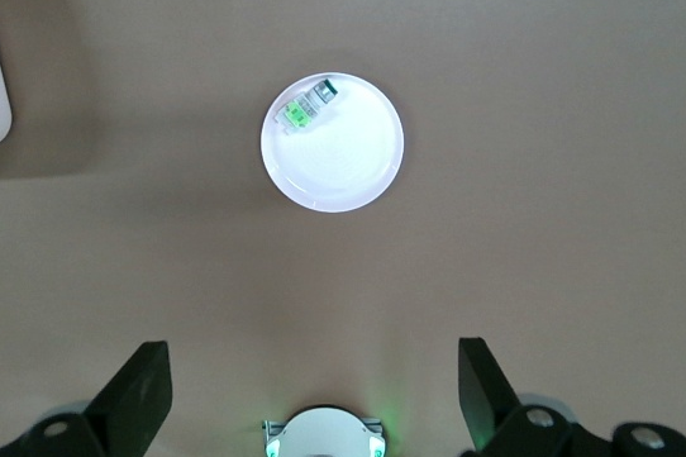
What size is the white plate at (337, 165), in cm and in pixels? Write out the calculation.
Actual span ≈ 18.4 cm
Edge pixels: (261, 142), (403, 142)
Span in the image = 403 − 261 = 142 px
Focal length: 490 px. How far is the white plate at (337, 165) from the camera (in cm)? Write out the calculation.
Distance = focal length × actual span / span in the image = 490 × 18.4 / 142 = 63.5 cm
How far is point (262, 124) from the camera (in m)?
0.64
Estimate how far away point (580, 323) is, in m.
0.73
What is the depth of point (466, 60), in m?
0.62
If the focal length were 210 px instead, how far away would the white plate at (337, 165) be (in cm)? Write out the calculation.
Distance = focal length × actual span / span in the image = 210 × 18.4 / 142 = 27.2 cm
